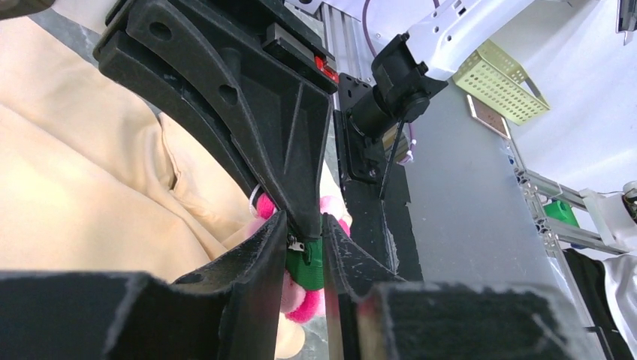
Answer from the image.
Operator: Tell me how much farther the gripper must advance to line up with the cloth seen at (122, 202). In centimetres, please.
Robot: 7.2 cm more.
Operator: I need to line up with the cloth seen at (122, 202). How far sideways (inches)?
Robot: 6.1 in left.
